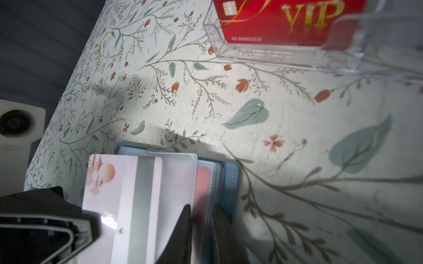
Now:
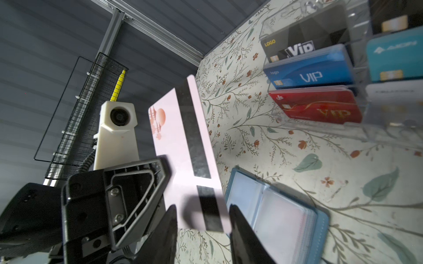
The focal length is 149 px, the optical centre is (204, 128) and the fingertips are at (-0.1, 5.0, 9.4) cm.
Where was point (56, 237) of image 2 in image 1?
out of view
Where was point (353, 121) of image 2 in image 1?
[338, 32]
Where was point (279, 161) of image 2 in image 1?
[204, 113]
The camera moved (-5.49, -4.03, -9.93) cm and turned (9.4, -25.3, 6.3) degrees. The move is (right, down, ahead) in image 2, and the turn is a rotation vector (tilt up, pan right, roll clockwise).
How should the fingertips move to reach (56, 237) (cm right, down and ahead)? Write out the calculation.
Same point in image 1: out of view, so can't triangulate
Depth by eye ≈ 15.7 cm
Right of the camera ≈ -15.7 cm
Down from the camera ≈ 10.9 cm
Offset = (right, down, depth) − fingertips = (-15.7, 10.9, 15.7) − (-0.1, 5.0, 9.4) = (-15.6, 5.9, 6.3) cm
If I closed now, would that point be between the fingertips? no
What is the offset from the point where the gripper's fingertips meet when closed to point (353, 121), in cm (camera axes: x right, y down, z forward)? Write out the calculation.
Same point in image 1: (338, 32)
Lens distortion: small
With the camera's turn undone = (338, 32) rotated by (-9.4, 25.3, -6.3) degrees = (485, -19)
Parallax in y = -19 − 121 = -140 px
Pixels from centre = -19 − 128 = -147 px
Depth = (focal length × move down − pixels from centre × move ahead) / parallax = (149 × (-4.03) − (-147) × (-9.93)) / (-140) = (-600.47 − 1459.71) / (-140) = -2060.18 / (-140) = 14.7 cm
Right of the camera ≈ 14.9 cm
Down from the camera ≈ -0.7 cm
Offset = (right, down, depth) − fingertips = (14.9, -0.7, 14.7) − (-0.1, 5.0, 9.4) = (15.0, -5.7, 5.3) cm
If I closed now, would that point be between the fingertips? no
